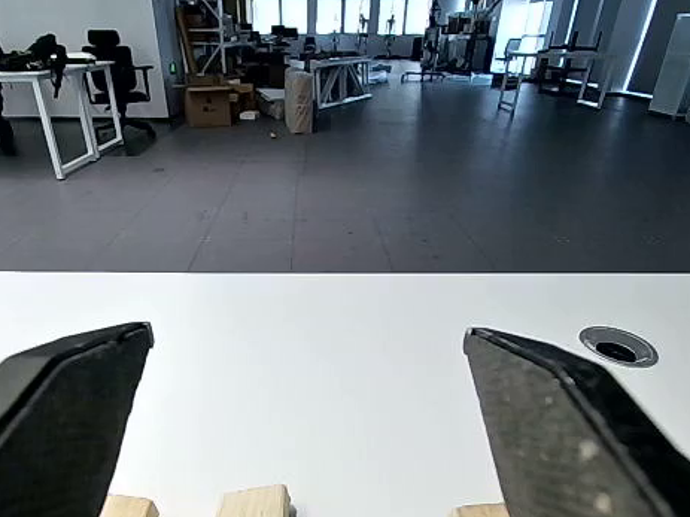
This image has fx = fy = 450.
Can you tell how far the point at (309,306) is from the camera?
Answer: Seen from the camera, the point at (309,306) lies at a depth of 437 mm.
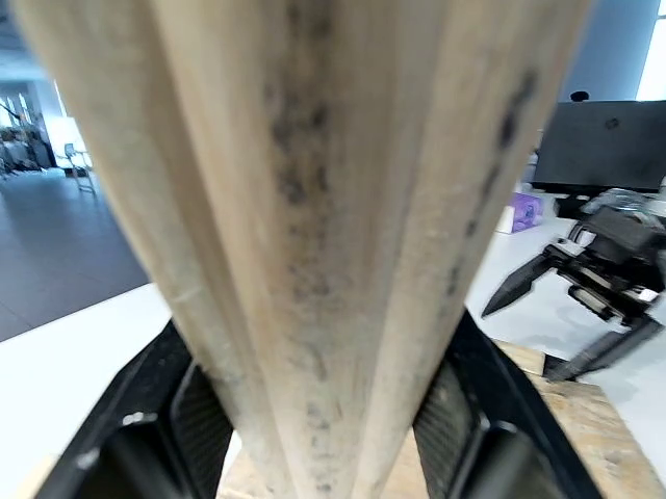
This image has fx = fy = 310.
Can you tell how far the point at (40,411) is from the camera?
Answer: Seen from the camera, the point at (40,411) lies at a depth of 252 mm.
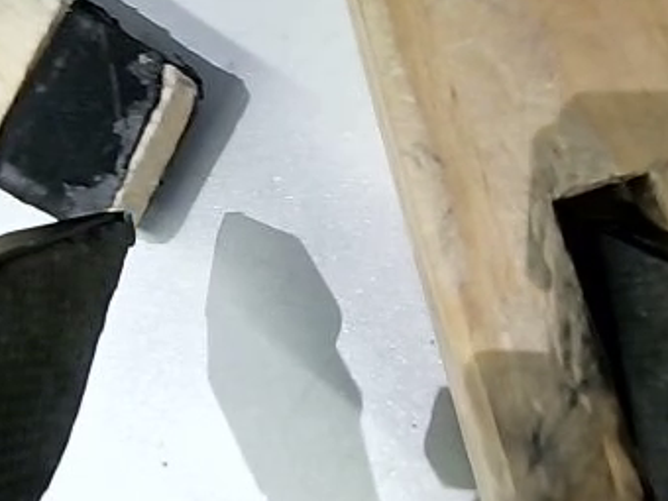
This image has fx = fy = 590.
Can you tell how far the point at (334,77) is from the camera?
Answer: Seen from the camera, the point at (334,77) lies at a depth of 117 mm.
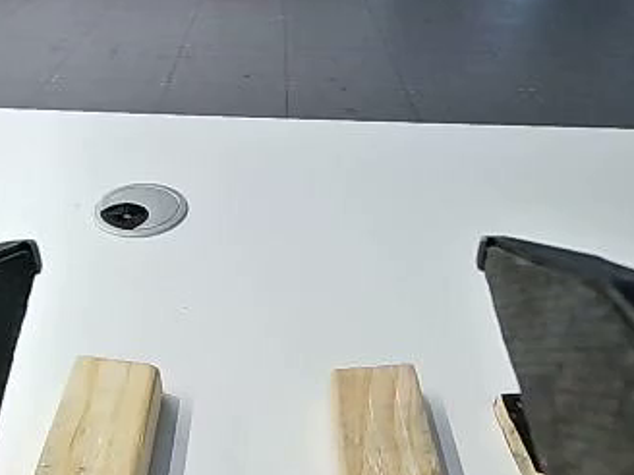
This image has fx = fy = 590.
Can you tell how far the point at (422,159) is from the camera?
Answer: Seen from the camera, the point at (422,159) lies at a depth of 431 mm.
